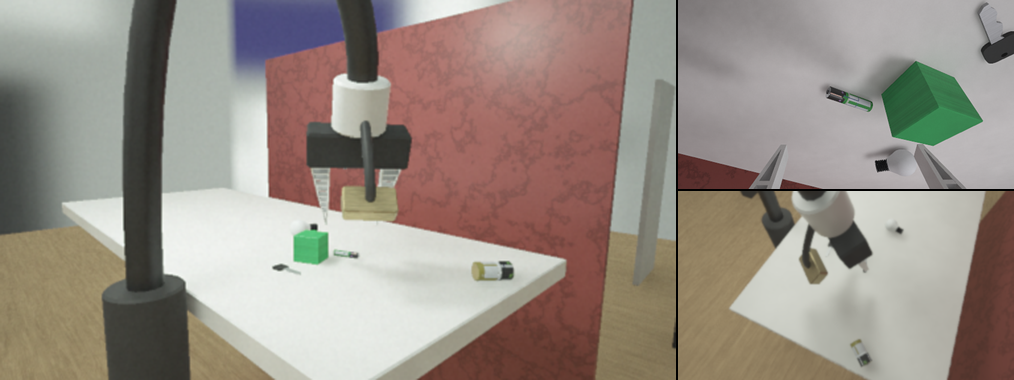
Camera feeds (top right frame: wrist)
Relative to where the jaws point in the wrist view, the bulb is 4.6 inches down.
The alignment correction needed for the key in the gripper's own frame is 3.9 inches to the right and 2.1 inches up.
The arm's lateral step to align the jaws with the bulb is 2.9 inches to the right.
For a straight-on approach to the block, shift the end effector 1.9 inches to the right and 0.7 inches up.
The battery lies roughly 2.2 inches from the fingertips.
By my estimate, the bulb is 9.3 inches from the camera.
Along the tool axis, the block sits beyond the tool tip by 0.7 inches.
